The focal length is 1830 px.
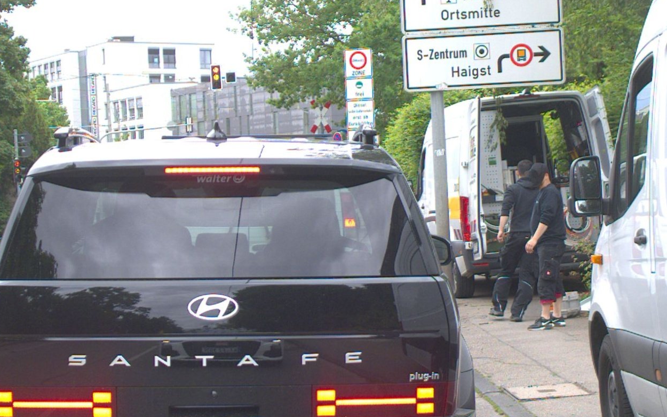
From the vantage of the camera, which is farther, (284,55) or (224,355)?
(284,55)

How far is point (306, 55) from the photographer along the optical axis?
210ft

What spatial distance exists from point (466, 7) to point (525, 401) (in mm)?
10483

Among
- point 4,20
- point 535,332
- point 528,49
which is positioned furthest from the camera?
point 4,20

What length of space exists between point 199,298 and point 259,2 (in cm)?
5714

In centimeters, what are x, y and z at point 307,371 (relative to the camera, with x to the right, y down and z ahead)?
(-9, 53, 602)

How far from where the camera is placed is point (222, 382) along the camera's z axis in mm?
5956

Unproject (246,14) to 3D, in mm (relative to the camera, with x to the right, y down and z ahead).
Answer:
(-2979, -6585, 62521)

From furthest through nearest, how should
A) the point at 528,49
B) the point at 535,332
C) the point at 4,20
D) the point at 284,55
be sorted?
the point at 284,55
the point at 4,20
the point at 528,49
the point at 535,332

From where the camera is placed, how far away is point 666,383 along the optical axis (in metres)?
8.43

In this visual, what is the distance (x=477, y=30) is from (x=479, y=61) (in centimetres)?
38

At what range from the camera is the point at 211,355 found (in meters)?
6.00

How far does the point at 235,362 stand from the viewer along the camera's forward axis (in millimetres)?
6065

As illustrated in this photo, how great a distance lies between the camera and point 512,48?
22.9 metres

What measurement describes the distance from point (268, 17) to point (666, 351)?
54.9 meters

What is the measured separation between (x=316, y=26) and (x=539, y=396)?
1992 inches

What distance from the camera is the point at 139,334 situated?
5.89m

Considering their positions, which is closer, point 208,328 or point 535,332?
point 208,328

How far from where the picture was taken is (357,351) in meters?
6.07

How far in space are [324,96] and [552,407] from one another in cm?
5088

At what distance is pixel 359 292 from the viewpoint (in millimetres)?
5995

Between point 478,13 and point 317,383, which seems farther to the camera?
point 478,13

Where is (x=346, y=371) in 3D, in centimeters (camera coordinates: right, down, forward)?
(4, 53, 600)
